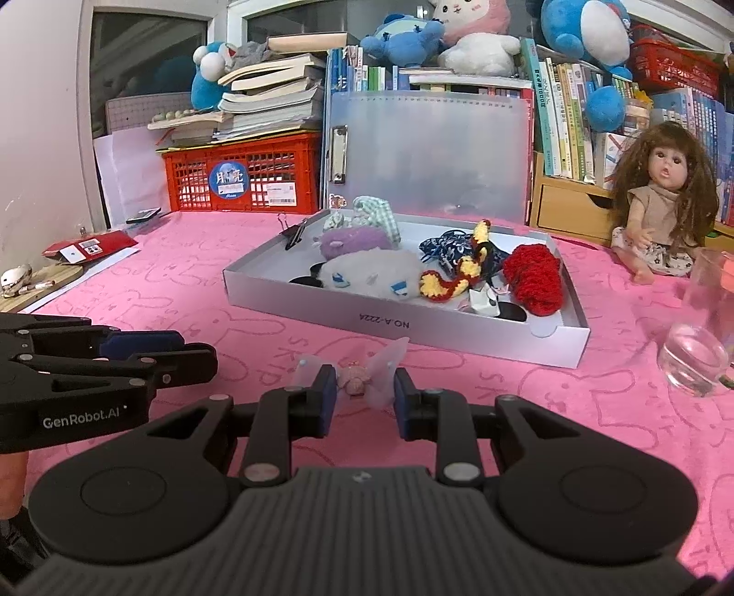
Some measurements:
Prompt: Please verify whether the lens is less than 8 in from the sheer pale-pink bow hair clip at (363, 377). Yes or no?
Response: yes

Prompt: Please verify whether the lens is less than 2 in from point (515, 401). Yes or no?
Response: no

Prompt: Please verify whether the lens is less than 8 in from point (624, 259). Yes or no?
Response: no

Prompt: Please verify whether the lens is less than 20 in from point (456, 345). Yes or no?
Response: yes

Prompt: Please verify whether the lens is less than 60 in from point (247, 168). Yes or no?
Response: yes

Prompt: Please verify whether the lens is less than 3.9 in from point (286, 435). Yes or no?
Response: yes

